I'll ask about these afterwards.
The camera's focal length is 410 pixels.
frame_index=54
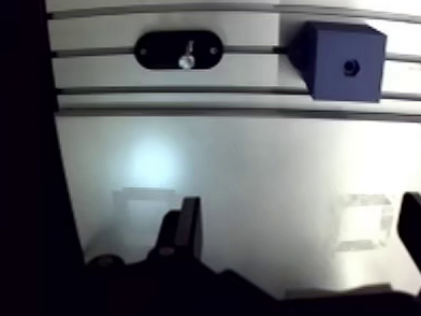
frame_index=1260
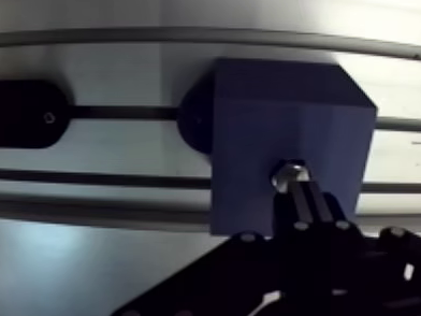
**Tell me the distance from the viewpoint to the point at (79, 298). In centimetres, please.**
roughly 32.2 centimetres

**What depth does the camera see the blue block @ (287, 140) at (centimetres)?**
roughly 18.3 centimetres

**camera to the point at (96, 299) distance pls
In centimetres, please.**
roughly 32.2 centimetres

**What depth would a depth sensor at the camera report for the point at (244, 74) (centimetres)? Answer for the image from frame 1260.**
roughly 20.6 centimetres

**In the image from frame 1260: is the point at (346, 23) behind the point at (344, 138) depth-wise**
yes

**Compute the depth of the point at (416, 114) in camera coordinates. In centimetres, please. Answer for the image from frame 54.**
roughly 48.5 centimetres

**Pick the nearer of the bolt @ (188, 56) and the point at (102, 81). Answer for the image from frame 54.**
the bolt @ (188, 56)

